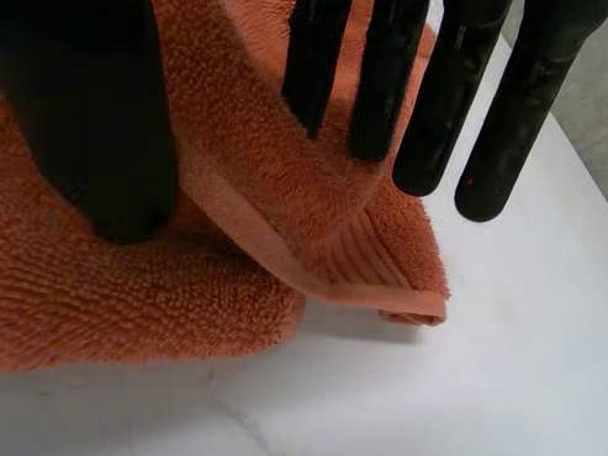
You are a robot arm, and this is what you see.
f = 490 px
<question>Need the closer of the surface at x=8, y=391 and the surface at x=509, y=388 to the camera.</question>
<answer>The surface at x=8, y=391.</answer>
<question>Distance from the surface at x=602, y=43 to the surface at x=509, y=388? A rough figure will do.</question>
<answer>50 centimetres.</answer>
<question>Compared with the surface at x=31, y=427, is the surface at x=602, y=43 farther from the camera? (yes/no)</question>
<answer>Yes.</answer>
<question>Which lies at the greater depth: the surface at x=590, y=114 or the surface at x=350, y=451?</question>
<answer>The surface at x=590, y=114.</answer>
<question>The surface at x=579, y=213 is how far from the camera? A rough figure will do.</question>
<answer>42 centimetres.</answer>
